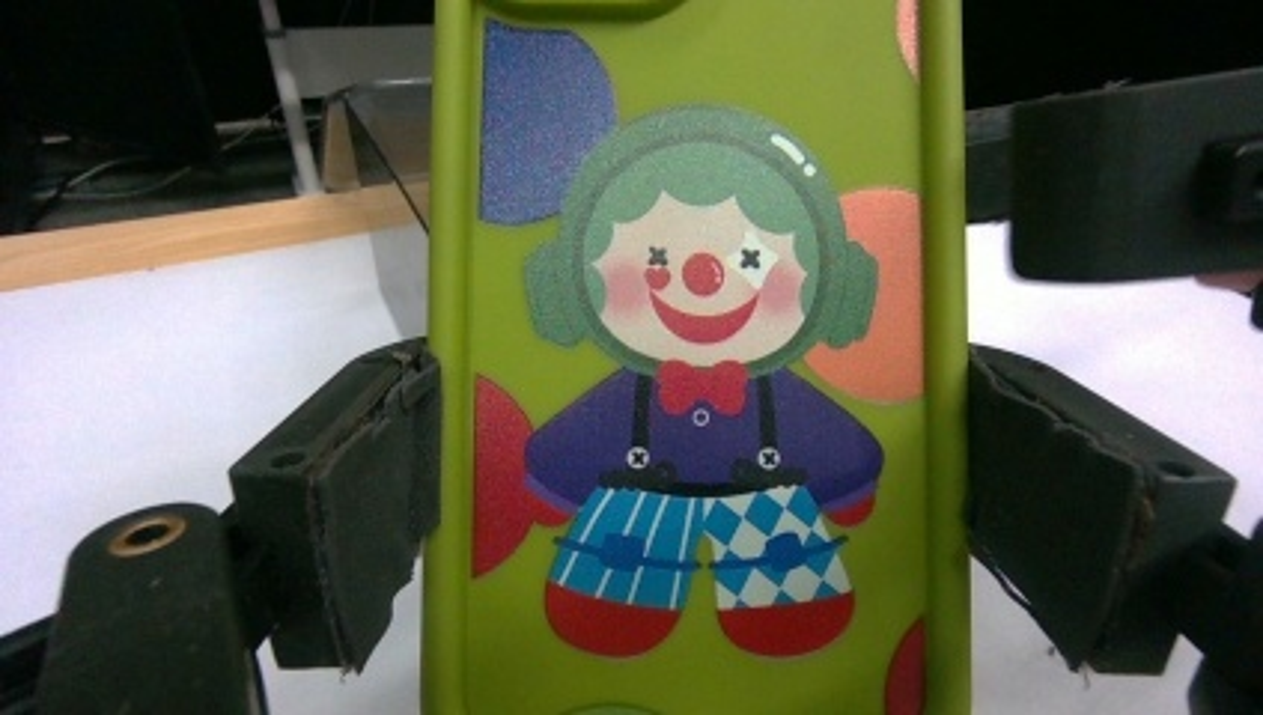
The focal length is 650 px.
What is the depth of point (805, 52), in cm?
8.7
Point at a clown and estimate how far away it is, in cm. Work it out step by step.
Location: (704, 272)
Edges: (702, 108), (702, 573)
Size in the image = 573 − 108 = 465 px
Physical size ≈ 6.1 cm
Depth = focal length × physical size / size in the image = 650 × 6.1 / 465 = 8.5 cm
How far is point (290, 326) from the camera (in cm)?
30.8
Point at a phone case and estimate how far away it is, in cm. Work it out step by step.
Location: (695, 549)
Edges: (439, 357), (963, 357)
Size in the image = 963 − 439 = 524 px
Physical size ≈ 6.8 cm
Depth = focal length × physical size / size in the image = 650 × 6.8 / 524 = 8.4 cm
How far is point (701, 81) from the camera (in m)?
0.087
